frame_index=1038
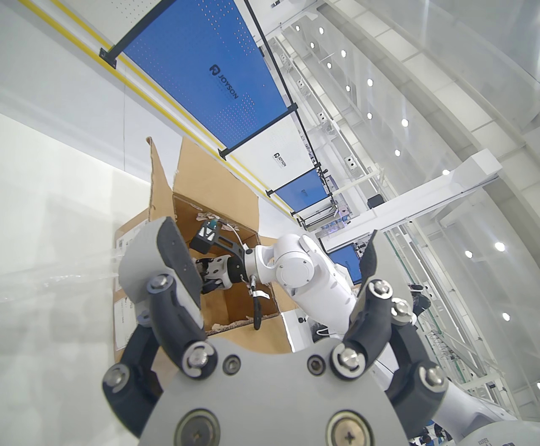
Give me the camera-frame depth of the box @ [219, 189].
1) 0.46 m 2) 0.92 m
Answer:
1
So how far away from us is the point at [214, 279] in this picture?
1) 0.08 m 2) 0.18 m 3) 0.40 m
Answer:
3
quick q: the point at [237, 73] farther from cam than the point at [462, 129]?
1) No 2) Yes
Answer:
1
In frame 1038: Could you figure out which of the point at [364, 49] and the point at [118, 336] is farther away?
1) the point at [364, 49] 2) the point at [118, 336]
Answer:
1
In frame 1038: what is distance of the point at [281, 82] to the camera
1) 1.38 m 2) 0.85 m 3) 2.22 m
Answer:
3
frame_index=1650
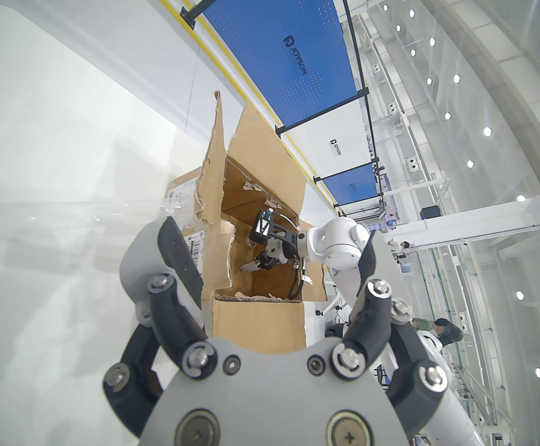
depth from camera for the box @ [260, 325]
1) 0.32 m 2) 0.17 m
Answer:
1
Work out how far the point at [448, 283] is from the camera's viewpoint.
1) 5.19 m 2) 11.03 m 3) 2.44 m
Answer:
1
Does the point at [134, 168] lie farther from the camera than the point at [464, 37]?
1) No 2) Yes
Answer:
1
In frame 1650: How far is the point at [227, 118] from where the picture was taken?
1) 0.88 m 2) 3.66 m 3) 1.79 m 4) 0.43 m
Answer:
3
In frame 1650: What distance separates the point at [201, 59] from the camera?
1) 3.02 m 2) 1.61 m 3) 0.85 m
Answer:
2
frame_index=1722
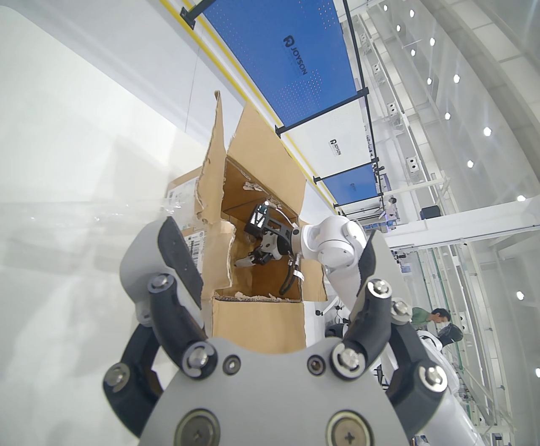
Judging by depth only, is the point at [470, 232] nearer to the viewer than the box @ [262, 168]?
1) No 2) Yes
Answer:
1
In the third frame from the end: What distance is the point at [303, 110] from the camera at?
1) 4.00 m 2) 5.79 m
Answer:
2
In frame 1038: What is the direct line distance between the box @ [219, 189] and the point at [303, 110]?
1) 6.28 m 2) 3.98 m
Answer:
1
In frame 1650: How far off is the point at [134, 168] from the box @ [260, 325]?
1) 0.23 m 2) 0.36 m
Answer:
2
